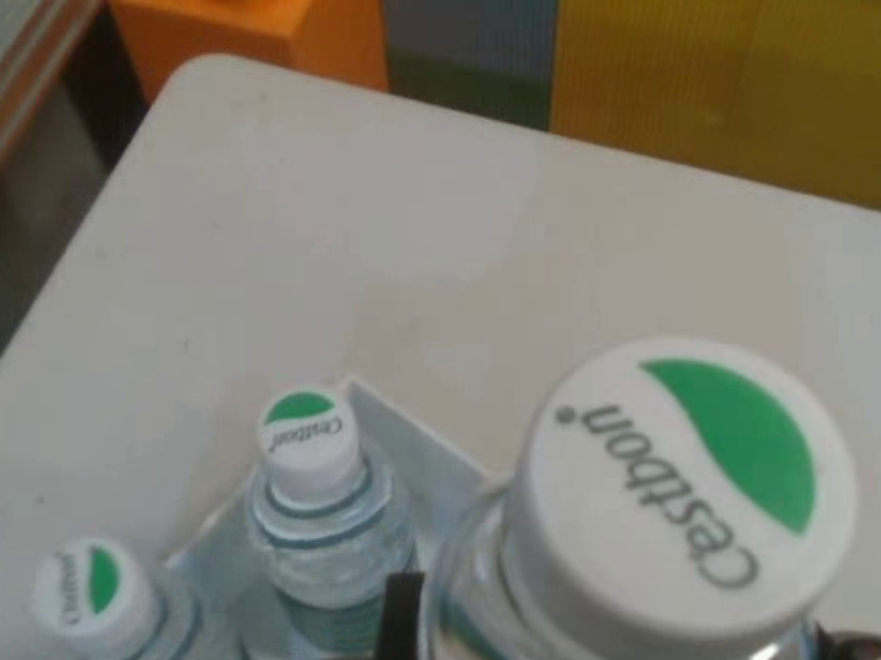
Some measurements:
width (the cap at (96,602)): 3 centimeters
estimated depth of the cap at (96,602): 34 centimeters
